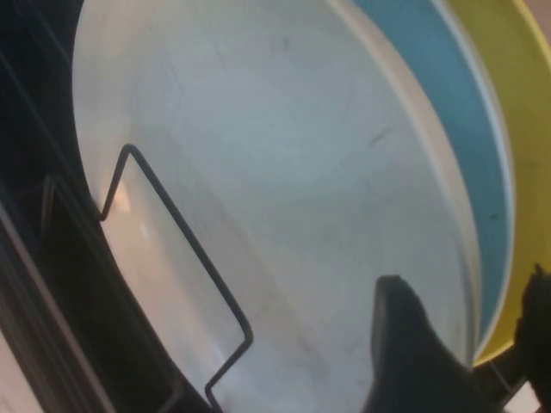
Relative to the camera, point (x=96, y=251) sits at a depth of 26.1 centimeters.
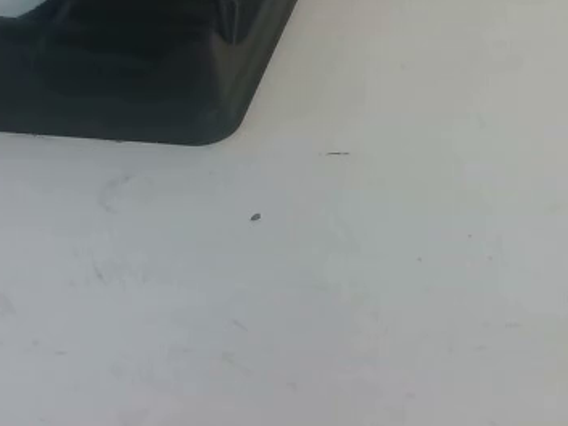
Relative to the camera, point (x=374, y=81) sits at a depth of 42.3 centimeters.
